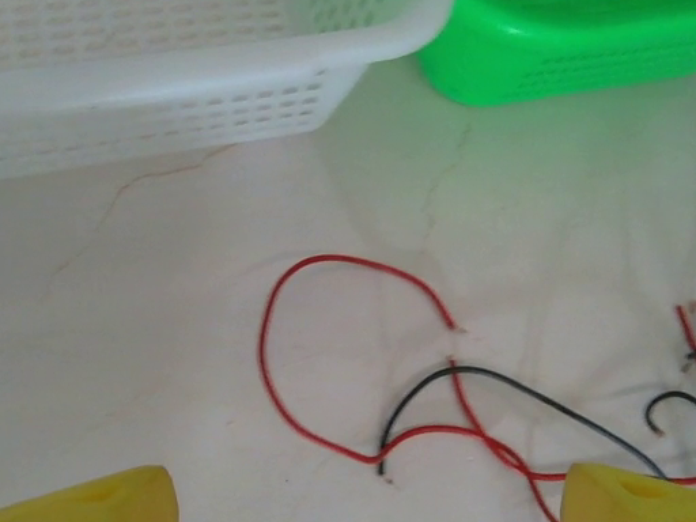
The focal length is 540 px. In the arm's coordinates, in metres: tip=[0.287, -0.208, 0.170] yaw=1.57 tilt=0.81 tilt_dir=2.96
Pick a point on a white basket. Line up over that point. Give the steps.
White basket: pixel (57, 70)
Where the gripper would land: (308, 488)
Error right in the picture ≈ -0.087 m
Error up in the picture ≈ 0.122 m
Picture right, in the arm's axes = (cos(yaw), sin(yaw)) = (cos(1.57), sin(1.57)) = (0.001, 1.000)
Picture up, in the arm's axes = (-sin(yaw), cos(yaw)) = (-1.000, 0.001)
Move = error right × picture right + error up × picture up = -0.087 × (0.001, 1.000) + 0.122 × (-1.000, 0.001) = (-0.122, -0.087) m
New position = tip + move = (0.287, -0.208) + (-0.122, -0.087) = (0.165, -0.295) m
Length of the move = √((-0.122)² + (-0.087)²) = 0.150 m
Lined up already (within 0.02 m)? 0.150 ≥ 0.02, so no
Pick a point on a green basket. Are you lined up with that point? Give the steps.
Green basket: pixel (529, 33)
Where the gripper would land: (308, 488)
Error right in the picture ≈ 0.076 m
Error up in the picture ≈ 0.167 m
Picture right, in the arm's axes = (cos(yaw), sin(yaw)) = (cos(1.57), sin(1.57)) = (0.001, 1.000)
Picture up, in the arm's axes = (-sin(yaw), cos(yaw)) = (-1.000, 0.001)
Move = error right × picture right + error up × picture up = 0.076 × (0.001, 1.000) + 0.167 × (-1.000, 0.001) = (-0.167, 0.076) m
New position = tip + move = (0.287, -0.208) + (-0.167, 0.076) = (0.120, -0.132) m
Length of the move = √((-0.167)² + 0.076²) = 0.183 m
Lined up (within 0.02 m)? 0.183 ≥ 0.02, so no
